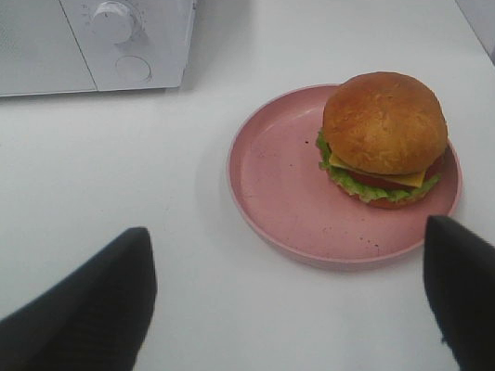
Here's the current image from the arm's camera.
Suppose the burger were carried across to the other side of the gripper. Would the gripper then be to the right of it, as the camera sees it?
yes
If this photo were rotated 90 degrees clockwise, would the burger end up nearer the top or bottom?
bottom
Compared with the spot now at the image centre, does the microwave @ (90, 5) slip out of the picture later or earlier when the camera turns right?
earlier
